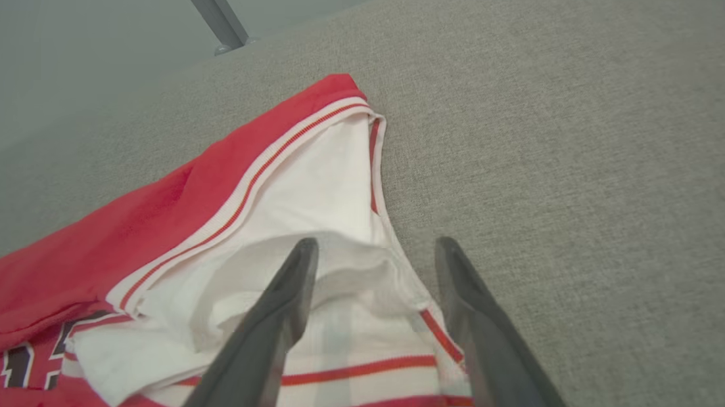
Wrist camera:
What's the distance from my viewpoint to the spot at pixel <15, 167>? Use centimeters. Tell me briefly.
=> The estimated depth of the spot at pixel <15, 167> from the camera is 30.4 centimeters.
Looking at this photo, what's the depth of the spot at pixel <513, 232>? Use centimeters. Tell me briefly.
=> The depth of the spot at pixel <513, 232> is 13.3 centimeters.
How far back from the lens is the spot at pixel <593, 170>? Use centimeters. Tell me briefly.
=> From the viewpoint of this photo, the spot at pixel <593, 170> is 13.9 centimeters away.
